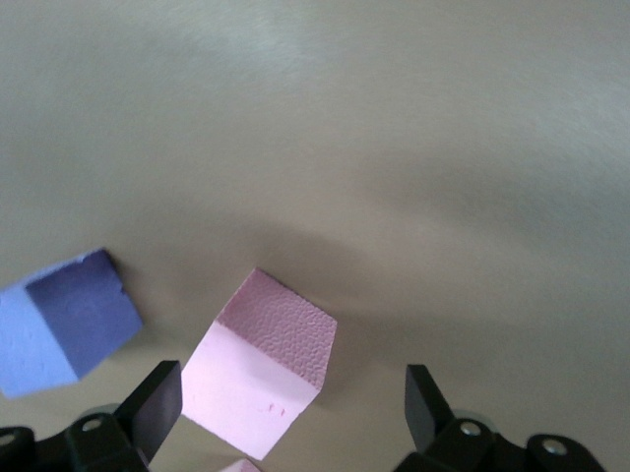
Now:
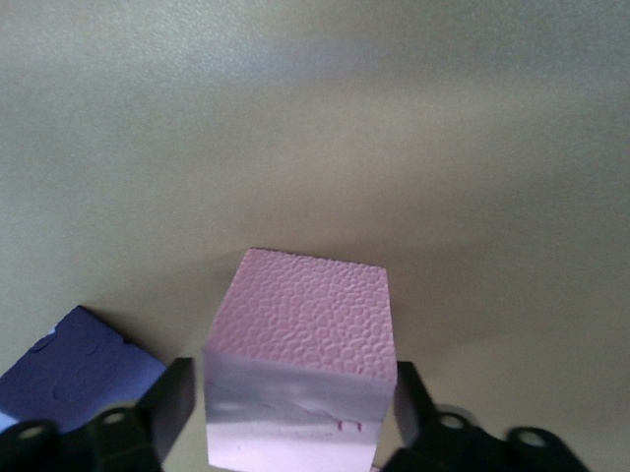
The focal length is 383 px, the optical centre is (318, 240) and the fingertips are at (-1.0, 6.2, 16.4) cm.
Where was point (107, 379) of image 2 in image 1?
[101, 312]
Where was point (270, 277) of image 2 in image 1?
[264, 294]
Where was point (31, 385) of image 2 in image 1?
[56, 293]
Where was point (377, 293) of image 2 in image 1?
[327, 335]
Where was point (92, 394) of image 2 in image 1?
[88, 318]
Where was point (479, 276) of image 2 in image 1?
[393, 352]
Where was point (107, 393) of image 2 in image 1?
[97, 322]
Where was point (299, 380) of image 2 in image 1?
[262, 367]
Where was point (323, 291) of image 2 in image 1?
[294, 318]
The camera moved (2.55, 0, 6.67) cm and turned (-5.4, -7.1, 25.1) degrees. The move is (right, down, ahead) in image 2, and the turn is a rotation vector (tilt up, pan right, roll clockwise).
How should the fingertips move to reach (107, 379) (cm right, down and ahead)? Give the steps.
Same point in image 1: (101, 312)
Lens distortion: small
Without the rotation = (101, 312) rotated by (5.4, 7.1, -25.1) degrees = (201, 342)
Shift in x = 201 - 107 = 94 px
Pixels from centre = 201 - 318 = -117 px
Depth = (focal length · move right - pixels from centre · move ahead) / shift = (383 · 2.55 - (-117) · 6.67) / 94 = (976.65 - (-780.39)) / 94 = 1757.04 / 94 = 18.7 cm
Right of the camera = (x - centre x) · depth / focal length = (107 - 318) · 18.7 / 383 = -10.3 cm
Down from the camera = (y - centre y) · depth / focal length = (379 - 240) · 18.7 / 383 = 6.8 cm
From the fingertips = (right, down, depth) - fingertips = (-10.3, 6.8, 18.7) - (-1.0, 6.2, 16.4) = (-9.3, 0.6, 2.3) cm
Would closing now pinch that exact spot? no
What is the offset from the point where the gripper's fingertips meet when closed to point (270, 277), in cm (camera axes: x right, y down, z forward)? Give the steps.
Same point in image 1: (264, 294)
Lens distortion: small
Without the rotation = (264, 294) rotated by (5.4, 7.1, -25.1) degrees = (330, 266)
Shift in x = 330 - 270 = 60 px
Pixels from centre = 330 - 318 = 12 px
Depth = (focal length · move right - pixels from centre · move ahead) / shift = (383 · 2.55 - 12 · 6.67) / 60 = (976.65 - 80.04) / 60 = 896.61 / 60 = 14.9 cm
Right of the camera = (x - centre x) · depth / focal length = (270 - 318) · 14.9 / 383 = -1.9 cm
Down from the camera = (y - centre y) · depth / focal length = (277 - 240) · 14.9 / 383 = 1.4 cm
From the fingertips = (right, down, depth) - fingertips = (-1.9, 1.4, 14.9) - (-1.0, 6.2, 16.4) = (-0.9, -4.8, -1.5) cm
Would closing now pinch that exact spot? no
